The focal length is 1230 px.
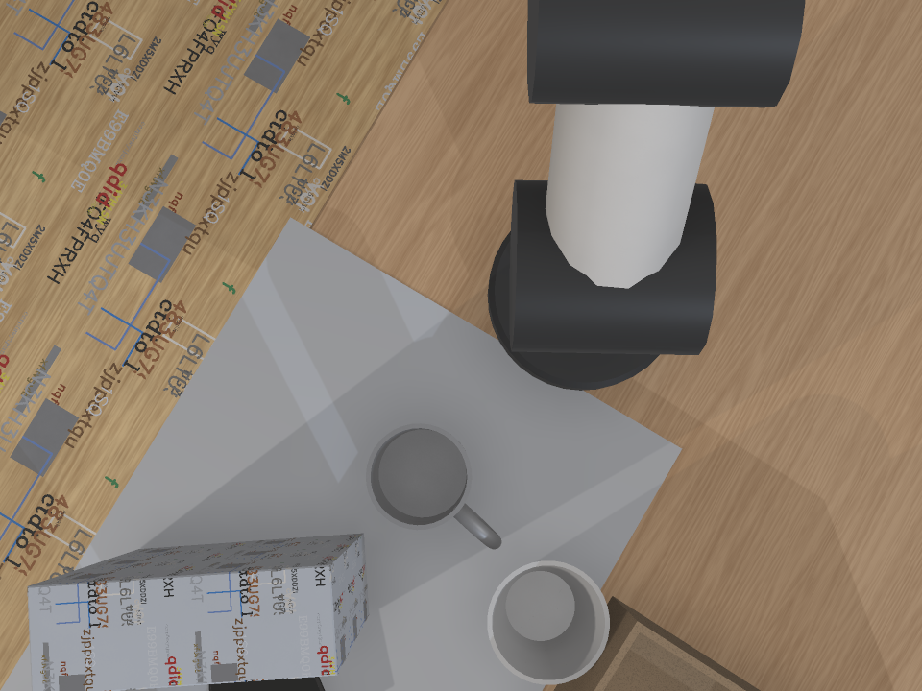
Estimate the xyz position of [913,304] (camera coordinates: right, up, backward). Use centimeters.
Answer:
(31.9, 2.9, -86.7)

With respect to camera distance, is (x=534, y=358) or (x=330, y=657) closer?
(x=330, y=657)

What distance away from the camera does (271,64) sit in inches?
66.95

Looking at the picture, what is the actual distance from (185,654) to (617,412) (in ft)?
1.17

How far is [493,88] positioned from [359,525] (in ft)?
1.06

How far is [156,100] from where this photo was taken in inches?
66.79

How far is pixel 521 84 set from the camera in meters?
0.88

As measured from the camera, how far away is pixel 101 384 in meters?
1.67

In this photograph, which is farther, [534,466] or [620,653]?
[534,466]

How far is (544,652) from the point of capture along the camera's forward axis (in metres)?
0.82

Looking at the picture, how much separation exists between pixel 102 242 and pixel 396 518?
40.91 inches

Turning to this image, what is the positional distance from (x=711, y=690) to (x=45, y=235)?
118.4 cm

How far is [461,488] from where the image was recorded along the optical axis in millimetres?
852

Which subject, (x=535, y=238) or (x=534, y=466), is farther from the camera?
(x=534, y=466)

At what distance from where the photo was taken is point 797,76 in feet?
2.88

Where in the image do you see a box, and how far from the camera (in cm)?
(200, 615), 63.1 cm

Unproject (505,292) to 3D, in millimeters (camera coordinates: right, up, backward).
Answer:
(30, 36, -831)

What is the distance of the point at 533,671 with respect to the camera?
30.63 inches
